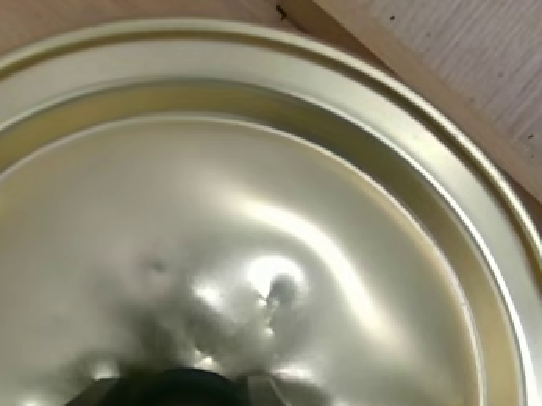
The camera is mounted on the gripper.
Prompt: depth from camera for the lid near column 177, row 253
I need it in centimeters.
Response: 13.5 cm

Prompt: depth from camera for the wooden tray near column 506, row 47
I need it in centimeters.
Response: 19.8 cm

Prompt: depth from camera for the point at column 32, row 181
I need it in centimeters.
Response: 13.2 cm

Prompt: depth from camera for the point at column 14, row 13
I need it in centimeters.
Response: 19.3 cm

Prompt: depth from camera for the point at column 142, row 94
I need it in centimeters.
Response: 13.1 cm

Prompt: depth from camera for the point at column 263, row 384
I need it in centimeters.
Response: 12.3 cm

